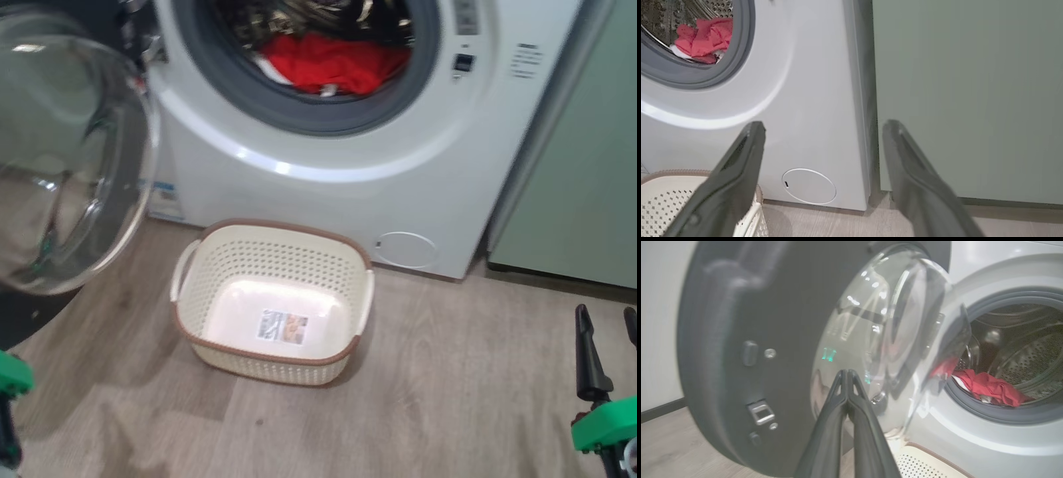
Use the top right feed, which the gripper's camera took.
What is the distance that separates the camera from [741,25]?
43.1 centimetres

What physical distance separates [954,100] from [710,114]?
44.1 centimetres

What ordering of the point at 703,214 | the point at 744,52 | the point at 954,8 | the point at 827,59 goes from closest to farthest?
the point at 703,214
the point at 954,8
the point at 827,59
the point at 744,52

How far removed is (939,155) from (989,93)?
14.0 centimetres

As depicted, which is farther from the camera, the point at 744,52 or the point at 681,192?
the point at 681,192

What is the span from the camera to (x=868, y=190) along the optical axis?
62.2cm

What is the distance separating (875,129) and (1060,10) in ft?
1.007

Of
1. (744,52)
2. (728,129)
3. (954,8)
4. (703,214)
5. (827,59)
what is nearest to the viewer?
(703,214)

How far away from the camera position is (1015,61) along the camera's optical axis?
40.7cm

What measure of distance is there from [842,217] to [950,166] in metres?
0.269

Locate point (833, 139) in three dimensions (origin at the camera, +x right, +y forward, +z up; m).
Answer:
(-0.033, 0.524, -0.038)

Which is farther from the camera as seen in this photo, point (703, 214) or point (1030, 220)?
point (1030, 220)

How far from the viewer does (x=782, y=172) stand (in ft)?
1.983

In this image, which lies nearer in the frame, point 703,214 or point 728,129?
point 703,214

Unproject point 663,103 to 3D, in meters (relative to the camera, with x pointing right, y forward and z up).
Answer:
(-0.381, 0.564, 0.030)

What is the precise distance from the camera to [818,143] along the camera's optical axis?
0.534m

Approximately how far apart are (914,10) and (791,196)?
0.465 m

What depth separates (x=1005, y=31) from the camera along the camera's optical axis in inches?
15.13

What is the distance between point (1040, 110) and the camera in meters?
0.448

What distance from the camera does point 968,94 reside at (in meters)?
0.447

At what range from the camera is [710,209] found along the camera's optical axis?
0.230 feet

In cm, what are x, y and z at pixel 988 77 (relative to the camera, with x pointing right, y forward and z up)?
(18.8, 42.6, 5.7)

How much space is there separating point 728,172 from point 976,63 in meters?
0.400
